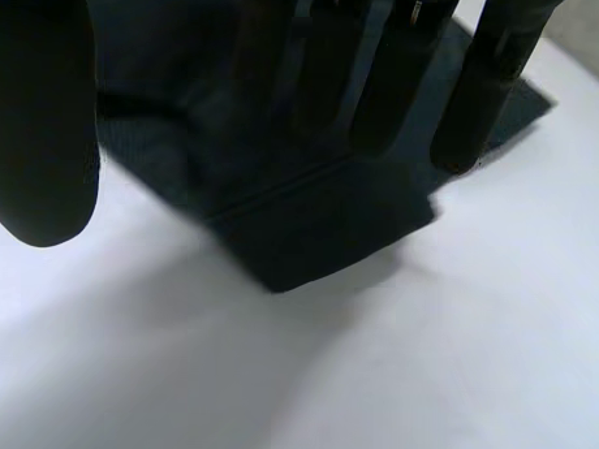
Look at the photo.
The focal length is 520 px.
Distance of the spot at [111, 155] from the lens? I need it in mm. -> I'd say 221 mm.
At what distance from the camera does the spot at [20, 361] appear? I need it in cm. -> Close to 15.6 cm.
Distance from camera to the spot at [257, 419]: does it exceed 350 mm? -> no
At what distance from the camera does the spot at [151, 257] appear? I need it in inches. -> Approximately 7.9 in.
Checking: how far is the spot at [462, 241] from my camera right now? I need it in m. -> That's 0.291 m.
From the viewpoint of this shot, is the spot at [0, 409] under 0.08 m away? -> no
